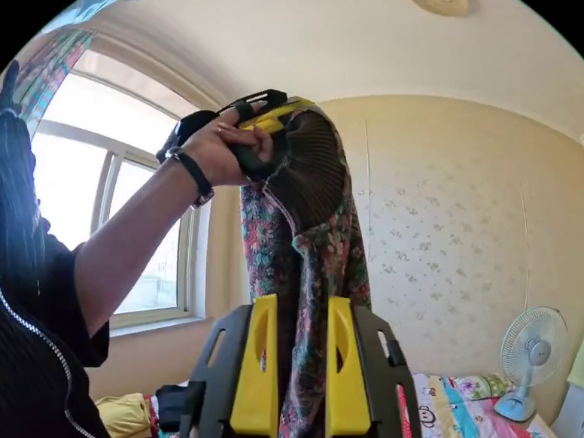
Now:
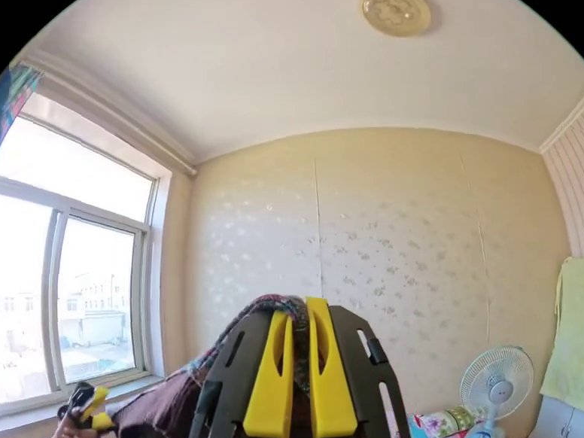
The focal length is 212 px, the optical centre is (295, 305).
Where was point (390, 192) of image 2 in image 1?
[438, 155]
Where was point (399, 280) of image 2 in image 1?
[444, 238]
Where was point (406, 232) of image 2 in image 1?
[453, 194]
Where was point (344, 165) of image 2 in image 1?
[394, 128]
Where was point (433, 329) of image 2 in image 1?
[475, 290]
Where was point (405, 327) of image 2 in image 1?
[447, 285]
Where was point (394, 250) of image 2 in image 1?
[441, 209]
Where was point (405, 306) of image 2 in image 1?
[449, 264]
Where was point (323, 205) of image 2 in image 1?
[373, 162]
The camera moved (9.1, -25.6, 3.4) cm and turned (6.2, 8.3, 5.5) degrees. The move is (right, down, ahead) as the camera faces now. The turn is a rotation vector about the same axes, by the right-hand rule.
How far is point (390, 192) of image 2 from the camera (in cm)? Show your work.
In image 1: (438, 155)
Lens distortion: too large to triangulate
Estimated depth ~ 144.8 cm
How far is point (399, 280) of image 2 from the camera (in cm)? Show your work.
In image 1: (444, 238)
Lens distortion: too large to triangulate
Estimated depth ~ 143.9 cm
